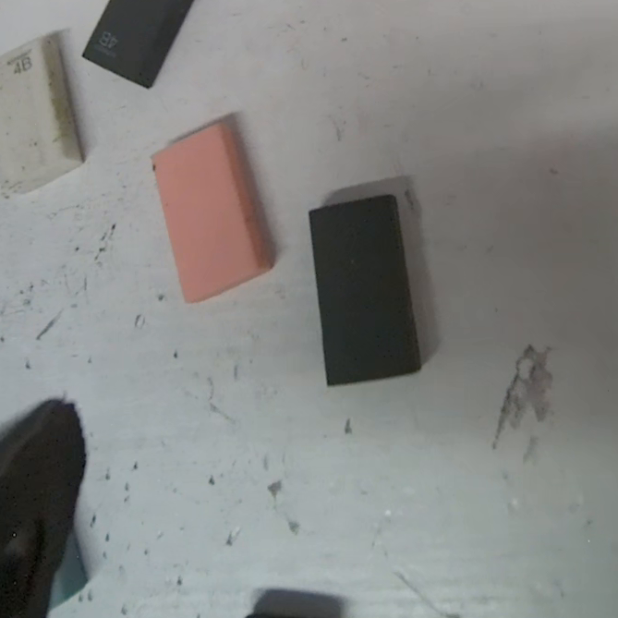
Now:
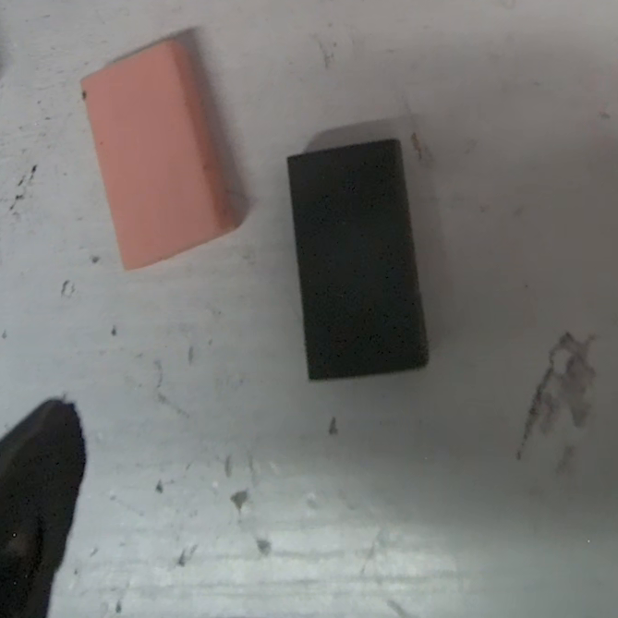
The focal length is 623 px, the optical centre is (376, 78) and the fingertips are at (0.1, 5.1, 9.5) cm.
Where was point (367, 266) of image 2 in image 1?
[371, 295]
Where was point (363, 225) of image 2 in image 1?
[367, 263]
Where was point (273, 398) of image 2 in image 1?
[300, 405]
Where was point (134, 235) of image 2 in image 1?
[191, 276]
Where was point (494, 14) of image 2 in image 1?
[467, 94]
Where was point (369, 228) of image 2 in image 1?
[372, 265]
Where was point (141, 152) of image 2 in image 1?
[197, 211]
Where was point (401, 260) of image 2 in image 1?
[396, 289]
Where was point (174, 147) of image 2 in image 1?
[221, 206]
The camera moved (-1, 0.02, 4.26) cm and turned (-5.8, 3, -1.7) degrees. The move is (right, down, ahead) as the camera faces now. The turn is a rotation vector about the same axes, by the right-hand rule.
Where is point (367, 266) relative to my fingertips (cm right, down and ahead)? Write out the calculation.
Match in image 1: (371, 295)
Lens distortion: small, but non-square pixels can throw off triangulation
Estimated depth ≈ 13.2 cm
Right of the camera ≈ -0.2 cm
Down from the camera ≈ 3.7 cm
From the fingertips = (right, down, depth) - fingertips = (-0.2, 3.7, 13.2) - (0.1, 5.1, 9.5) = (-0.3, -1.4, 3.7) cm
Between the fingers? no
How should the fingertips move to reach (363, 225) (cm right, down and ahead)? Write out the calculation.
Match in image 1: (367, 263)
Lens distortion: small
Without the rotation = (367, 263) rotated by (5.8, -3, 1.7) degrees = (330, 196)
Shift in x = 330 - 363 = -33 px
Pixels from centre = 330 - 376 = -46 px
Depth = (focal length × move right - pixels from centre × move ahead) / shift = (623 × (-1) - (-46) × 4.26) / (-33) = (-623 - (-195.96)) / (-33) = -427.04 / (-33) = 12.9 cm
Right of the camera = (x - centre x) × depth / focal length = (363 - 376) × 12.9 / 623 = -0.3 cm
Down from the camera = (y - centre y) × depth / focal length = (225 - 78) × 12.9 / 623 = 3.0 cm
From the fingertips = (right, down, depth) - fingertips = (-0.3, 3.0, 12.9) - (0.1, 5.1, 9.5) = (-0.4, -2.1, 3.4) cm
Between the fingers? no
